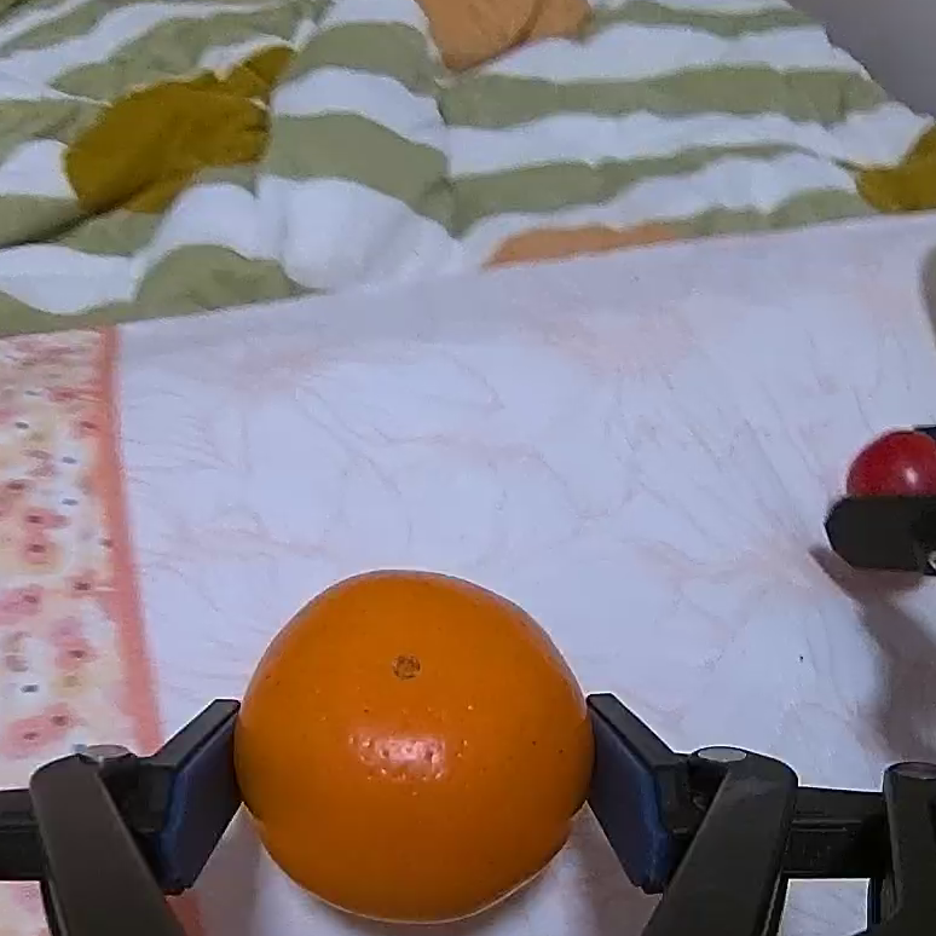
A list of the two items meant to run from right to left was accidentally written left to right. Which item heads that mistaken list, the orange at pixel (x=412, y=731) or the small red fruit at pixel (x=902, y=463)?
the orange
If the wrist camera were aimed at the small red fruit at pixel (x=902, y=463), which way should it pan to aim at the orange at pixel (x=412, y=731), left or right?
left
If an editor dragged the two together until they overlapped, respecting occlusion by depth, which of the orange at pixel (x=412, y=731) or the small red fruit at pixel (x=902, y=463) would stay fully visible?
the orange
